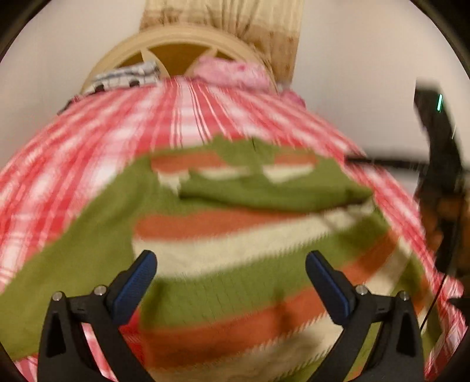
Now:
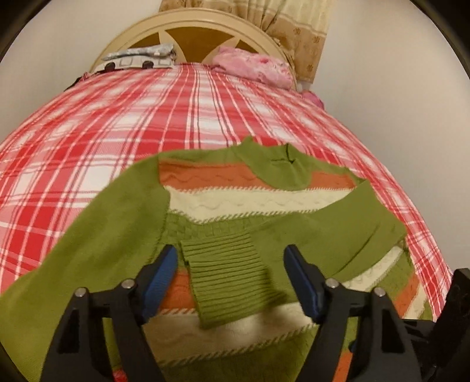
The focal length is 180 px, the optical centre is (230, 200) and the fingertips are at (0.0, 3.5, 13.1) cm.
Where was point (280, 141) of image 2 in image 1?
[248, 136]
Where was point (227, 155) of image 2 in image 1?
[201, 149]
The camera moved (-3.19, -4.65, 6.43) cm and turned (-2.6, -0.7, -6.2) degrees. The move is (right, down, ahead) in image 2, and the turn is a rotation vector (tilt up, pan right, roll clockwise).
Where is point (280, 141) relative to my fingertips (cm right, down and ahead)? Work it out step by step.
Match in image 1: (248, 136)
Lens distortion: too large to triangulate
Depth ≈ 32.4 cm
Right of the camera ≈ 9.7 cm
Down from the camera ≈ -11.4 cm
From the fingertips = (right, down, depth) - fingertips = (9.7, -11.4, 32.4) - (0.0, 3.5, 13.1) = (9.7, -14.9, 19.3) cm
Would the fingertips close on that exact spot? no
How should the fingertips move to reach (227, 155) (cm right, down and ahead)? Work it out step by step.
Match in image 1: (201, 149)
Lens distortion: small
Corrected for the turn = (201, 149) rotated by (2.6, 0.7, 6.2) degrees = (209, 137)
Shift in x = 209 - 227 = -18 px
Pixels from centre = 209 - 230 = -21 px
Depth = (focal length · move right - pixels from centre · move ahead) / shift = (180 · (-3.19) - (-21) · 6.43) / (-18) = (-574.2 - (-135.03)) / (-18) = -439.17 / (-18) = 24.4 cm
Right of the camera ≈ -0.3 cm
Down from the camera ≈ -6.3 cm
From the fingertips = (right, down, depth) - fingertips = (-0.3, -6.3, 24.4) - (0.0, 3.5, 13.1) = (-0.3, -9.8, 11.3) cm
Would the fingertips close on that exact spot? no
